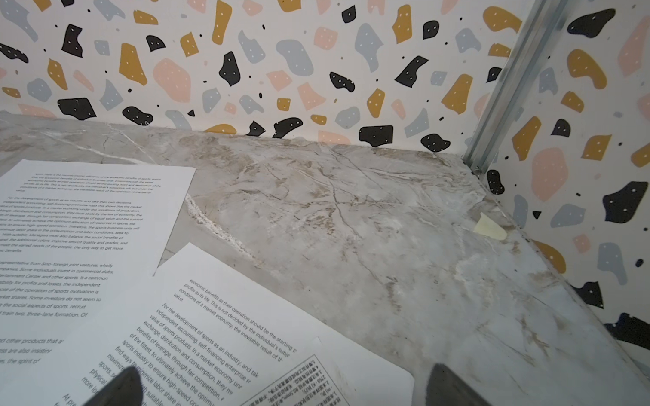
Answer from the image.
the pale scrap near (489, 227) observed depth: 0.344 m.
camera-to-tilted text sheet near (219, 331) distance: 0.195 m.
point (208, 268) depth (from camera): 0.235 m.
distance camera to point (397, 295): 0.249 m.
point (501, 253) distance from viewpoint: 0.312 m.
point (266, 343) camera distance: 0.195 m.
